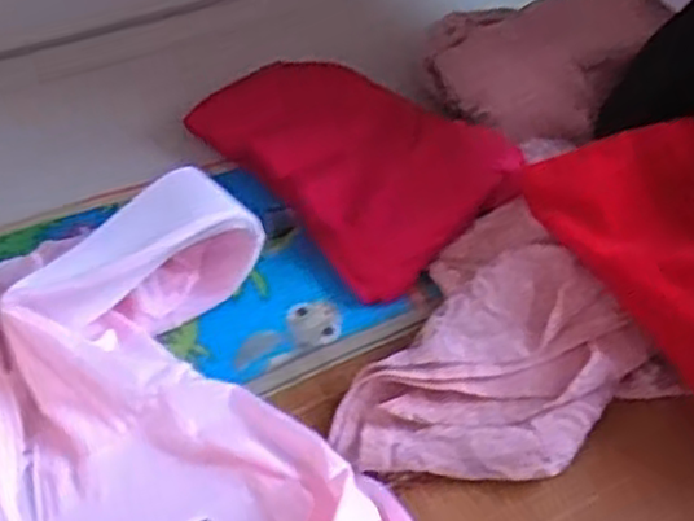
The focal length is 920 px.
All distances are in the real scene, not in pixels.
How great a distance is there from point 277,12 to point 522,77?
333 millimetres

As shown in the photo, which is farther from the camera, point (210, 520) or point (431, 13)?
point (431, 13)

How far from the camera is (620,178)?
61.2cm

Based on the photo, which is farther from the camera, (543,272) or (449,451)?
(543,272)

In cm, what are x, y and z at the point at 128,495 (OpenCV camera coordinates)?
(-12.9, 13.9, 54.6)

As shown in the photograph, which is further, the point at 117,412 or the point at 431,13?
the point at 431,13

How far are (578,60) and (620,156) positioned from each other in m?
0.132

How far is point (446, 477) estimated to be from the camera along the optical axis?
0.560 metres

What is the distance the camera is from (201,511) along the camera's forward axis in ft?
1.767

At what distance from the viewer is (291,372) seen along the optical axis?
600mm

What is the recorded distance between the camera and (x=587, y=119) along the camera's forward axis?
2.275ft

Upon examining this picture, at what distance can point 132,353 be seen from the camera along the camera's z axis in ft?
1.968

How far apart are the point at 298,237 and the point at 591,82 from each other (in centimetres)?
25.9

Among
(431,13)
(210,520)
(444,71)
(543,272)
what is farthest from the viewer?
(431,13)

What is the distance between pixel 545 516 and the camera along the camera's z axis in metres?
0.539

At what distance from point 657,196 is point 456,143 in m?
0.144

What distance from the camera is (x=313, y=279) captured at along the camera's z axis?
65.8cm

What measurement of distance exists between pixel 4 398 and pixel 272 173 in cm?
25.1

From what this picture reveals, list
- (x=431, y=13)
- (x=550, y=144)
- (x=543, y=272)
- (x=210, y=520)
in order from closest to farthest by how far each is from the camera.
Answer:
(x=210, y=520) < (x=543, y=272) < (x=550, y=144) < (x=431, y=13)

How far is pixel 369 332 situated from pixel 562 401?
0.432 ft

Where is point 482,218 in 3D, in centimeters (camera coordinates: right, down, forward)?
(9.5, -3.0, 64.8)

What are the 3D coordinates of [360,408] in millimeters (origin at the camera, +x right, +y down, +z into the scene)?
(8, 91, 567)

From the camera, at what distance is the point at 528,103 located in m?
0.687
